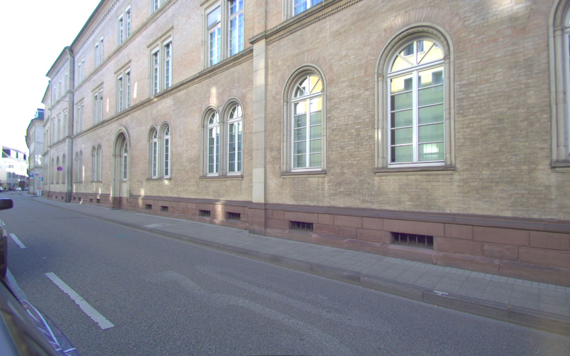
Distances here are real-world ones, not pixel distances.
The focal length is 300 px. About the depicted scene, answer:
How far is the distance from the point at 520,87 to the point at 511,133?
0.71 metres

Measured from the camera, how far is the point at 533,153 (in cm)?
464

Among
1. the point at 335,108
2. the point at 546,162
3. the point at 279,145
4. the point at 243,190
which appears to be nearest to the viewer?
the point at 546,162

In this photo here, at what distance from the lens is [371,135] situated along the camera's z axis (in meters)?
6.55

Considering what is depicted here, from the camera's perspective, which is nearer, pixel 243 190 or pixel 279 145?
pixel 279 145

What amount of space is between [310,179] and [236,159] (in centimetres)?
389

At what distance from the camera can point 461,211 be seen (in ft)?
17.3

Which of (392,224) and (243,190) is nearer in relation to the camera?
(392,224)

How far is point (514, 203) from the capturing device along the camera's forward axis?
480 cm

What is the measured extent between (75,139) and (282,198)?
26458 mm

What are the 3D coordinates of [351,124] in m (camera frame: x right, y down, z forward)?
(1.66, -1.20, 6.90)

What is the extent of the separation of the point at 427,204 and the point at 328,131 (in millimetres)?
2822

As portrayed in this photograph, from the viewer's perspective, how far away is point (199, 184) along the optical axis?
39.4 feet

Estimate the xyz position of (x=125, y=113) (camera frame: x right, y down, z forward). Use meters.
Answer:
(-9.43, -3.76, 18.00)

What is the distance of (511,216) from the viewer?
480 cm

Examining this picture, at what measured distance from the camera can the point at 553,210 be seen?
14.7 feet

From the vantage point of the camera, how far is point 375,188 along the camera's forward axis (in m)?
6.49

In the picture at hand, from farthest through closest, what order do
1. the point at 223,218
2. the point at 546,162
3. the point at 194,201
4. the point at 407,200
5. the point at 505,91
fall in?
the point at 194,201 → the point at 223,218 → the point at 407,200 → the point at 505,91 → the point at 546,162

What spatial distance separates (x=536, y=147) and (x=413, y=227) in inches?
90.9

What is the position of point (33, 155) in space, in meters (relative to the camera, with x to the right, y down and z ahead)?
(-46.39, -3.92, 55.61)

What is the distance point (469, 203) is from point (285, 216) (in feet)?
14.4

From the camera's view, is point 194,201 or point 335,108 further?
point 194,201

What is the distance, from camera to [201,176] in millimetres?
11940
